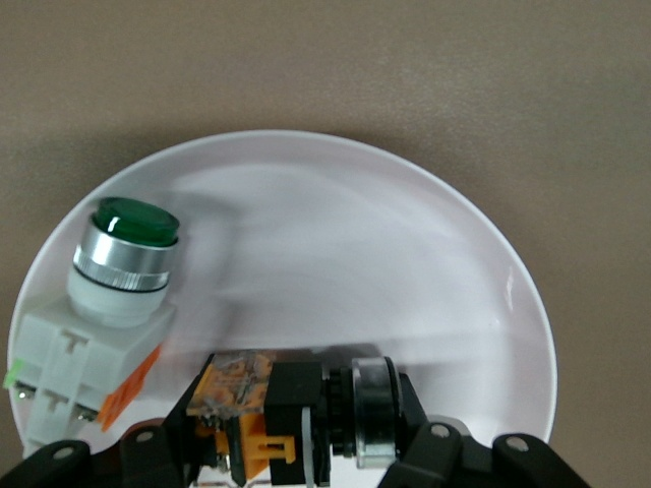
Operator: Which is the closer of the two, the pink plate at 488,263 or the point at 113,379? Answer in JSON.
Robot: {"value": "point at 113,379"}
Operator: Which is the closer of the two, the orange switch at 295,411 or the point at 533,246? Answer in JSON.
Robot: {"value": "orange switch at 295,411"}
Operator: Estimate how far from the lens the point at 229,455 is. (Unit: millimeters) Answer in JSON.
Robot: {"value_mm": 118}
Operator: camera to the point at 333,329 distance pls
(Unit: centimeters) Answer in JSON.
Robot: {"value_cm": 14.6}
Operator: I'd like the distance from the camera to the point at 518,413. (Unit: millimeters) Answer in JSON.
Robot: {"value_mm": 144}
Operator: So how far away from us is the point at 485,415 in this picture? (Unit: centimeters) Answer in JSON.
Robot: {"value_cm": 15.0}
